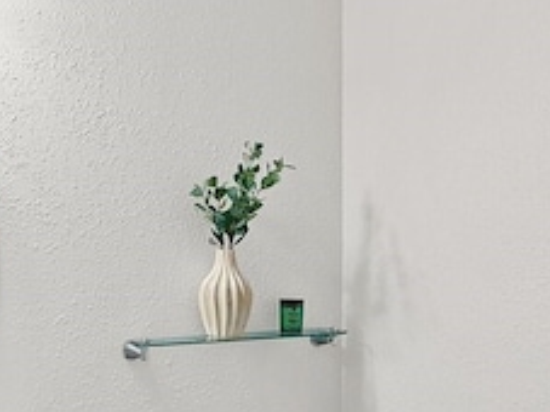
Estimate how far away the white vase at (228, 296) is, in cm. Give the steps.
Edges: (227, 239), (234, 338)
Actual size ≈ 23.6 cm
Size in pixels = √((234 - 227)² + (338 - 239)²) = 99 px
Focal length ≈ 800 px
Distance = focal length · actual size / size in pixels = 800 · 23.6 / 99 = 190.7 cm
